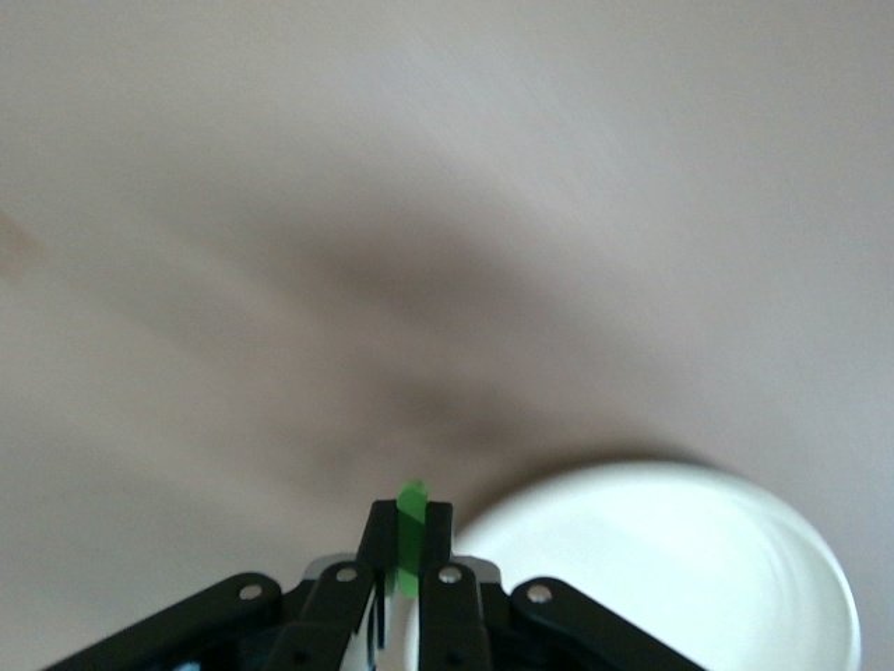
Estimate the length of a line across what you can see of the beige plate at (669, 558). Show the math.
True size ≈ 16.0 cm
Opposite edges: (521, 494), (860, 629)
Size in pixels = √((860 − 521)² + (629 − 494)²) = 365 px
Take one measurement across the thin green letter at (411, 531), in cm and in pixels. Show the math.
True size ≈ 3.1 cm
Opposite edges: (410, 597), (412, 481)
Size in pixels = √((412 − 410)² + (597 − 481)²) = 116 px
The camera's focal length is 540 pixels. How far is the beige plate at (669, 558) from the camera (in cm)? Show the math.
Distance from the camera = focal length × true size ÷ size in pixels = 540 × 16.0 ÷ 365 = 23.7 cm
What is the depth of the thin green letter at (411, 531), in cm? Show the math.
Distance from the camera = focal length × true size ÷ size in pixels = 540 × 3.1 ÷ 116 = 14.4 cm
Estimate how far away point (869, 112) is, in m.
0.203
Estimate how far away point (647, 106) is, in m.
0.203
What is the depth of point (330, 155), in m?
0.210
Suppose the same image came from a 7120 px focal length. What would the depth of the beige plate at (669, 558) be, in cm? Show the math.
Distance from the camera = focal length × true size ÷ size in pixels = 7120 × 16.0 ÷ 365 = 312.1 cm
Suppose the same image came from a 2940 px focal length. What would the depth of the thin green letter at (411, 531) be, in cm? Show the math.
Distance from the camera = focal length × true size ÷ size in pixels = 2940 × 3.1 ÷ 116 = 78.6 cm
